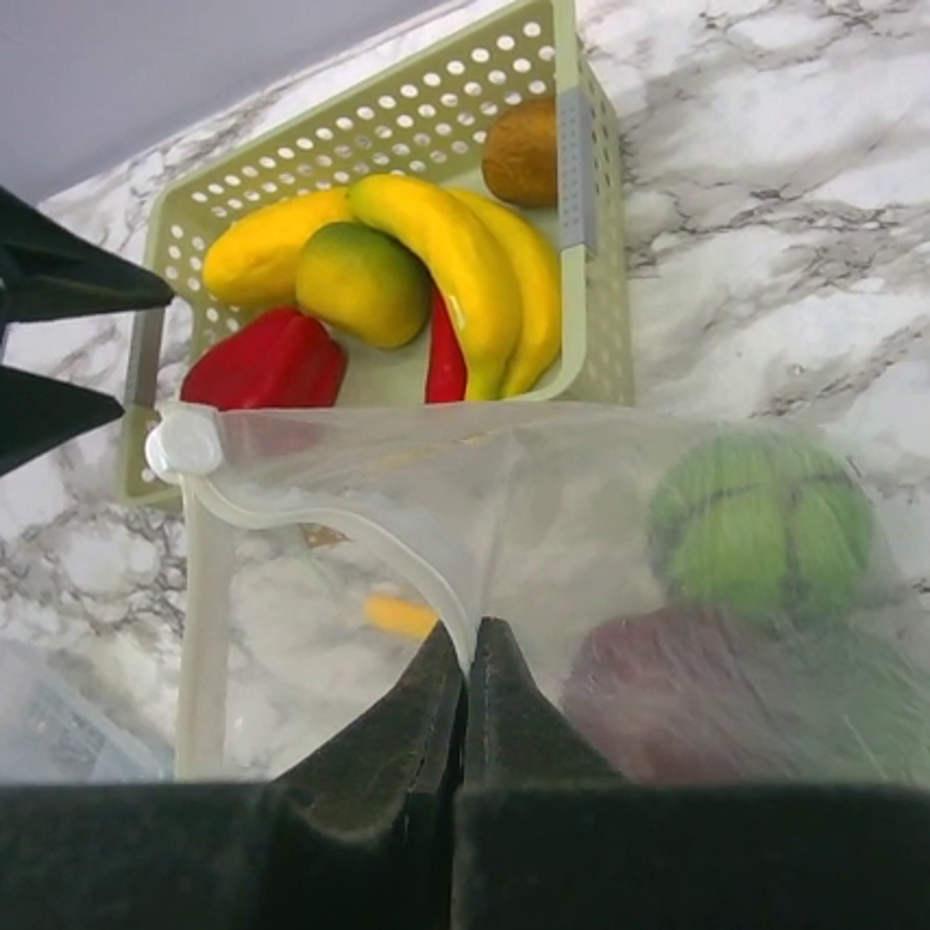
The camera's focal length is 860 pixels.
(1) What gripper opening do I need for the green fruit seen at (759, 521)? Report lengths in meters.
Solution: 0.090 m, roughly.
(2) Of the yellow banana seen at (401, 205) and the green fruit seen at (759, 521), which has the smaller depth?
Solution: The closer one is the green fruit.
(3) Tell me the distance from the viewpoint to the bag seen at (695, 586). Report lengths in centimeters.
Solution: 32.7 cm or so.
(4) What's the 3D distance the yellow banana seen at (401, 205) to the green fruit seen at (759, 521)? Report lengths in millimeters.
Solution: Close to 241 mm.
